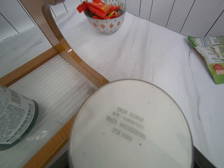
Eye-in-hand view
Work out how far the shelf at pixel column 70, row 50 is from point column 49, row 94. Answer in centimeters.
9.0 cm

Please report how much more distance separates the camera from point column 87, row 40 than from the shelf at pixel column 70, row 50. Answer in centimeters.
9.0 cm

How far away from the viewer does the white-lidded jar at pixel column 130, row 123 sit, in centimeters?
7.3 cm

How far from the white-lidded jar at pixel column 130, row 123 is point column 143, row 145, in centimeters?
1.6 cm

